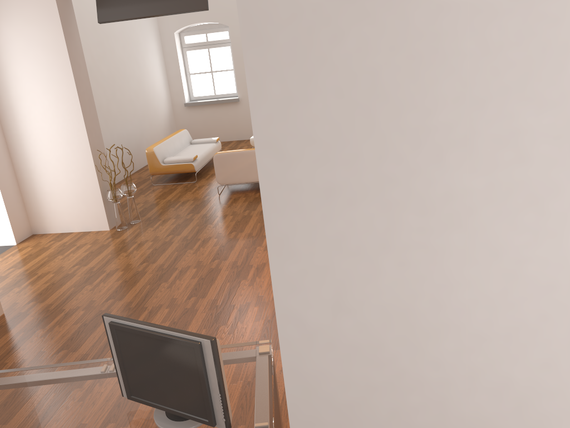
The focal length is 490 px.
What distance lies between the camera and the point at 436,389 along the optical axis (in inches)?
40.5

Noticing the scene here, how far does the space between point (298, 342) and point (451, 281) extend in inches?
13.2

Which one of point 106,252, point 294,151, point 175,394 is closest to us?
point 294,151

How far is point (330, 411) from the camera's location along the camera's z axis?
1.08m

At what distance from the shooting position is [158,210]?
715 cm

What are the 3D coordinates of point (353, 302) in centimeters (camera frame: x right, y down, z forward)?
(14, 18, 99)

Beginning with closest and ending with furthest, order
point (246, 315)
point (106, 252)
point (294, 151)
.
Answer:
point (294, 151) < point (246, 315) < point (106, 252)

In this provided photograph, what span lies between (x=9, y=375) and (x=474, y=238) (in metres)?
2.25

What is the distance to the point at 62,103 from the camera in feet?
19.8

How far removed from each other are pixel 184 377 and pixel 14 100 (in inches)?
222

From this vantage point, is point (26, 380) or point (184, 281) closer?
point (26, 380)

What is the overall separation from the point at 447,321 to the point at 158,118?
10.8 m

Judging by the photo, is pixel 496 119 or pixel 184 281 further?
pixel 184 281

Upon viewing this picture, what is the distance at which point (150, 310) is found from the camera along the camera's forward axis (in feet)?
14.2

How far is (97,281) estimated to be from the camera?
5.02 meters

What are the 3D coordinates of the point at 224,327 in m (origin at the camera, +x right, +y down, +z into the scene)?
(-0.48, 0.90, 3.92)

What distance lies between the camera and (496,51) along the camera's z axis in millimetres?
799

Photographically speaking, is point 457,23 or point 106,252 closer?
point 457,23

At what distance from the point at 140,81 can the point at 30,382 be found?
897cm

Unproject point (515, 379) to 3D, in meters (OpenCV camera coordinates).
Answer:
(0.46, 0.33, 0.99)

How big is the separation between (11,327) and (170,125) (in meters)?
8.08

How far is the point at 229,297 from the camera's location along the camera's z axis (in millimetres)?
4398

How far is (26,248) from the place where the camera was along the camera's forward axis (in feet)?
20.3
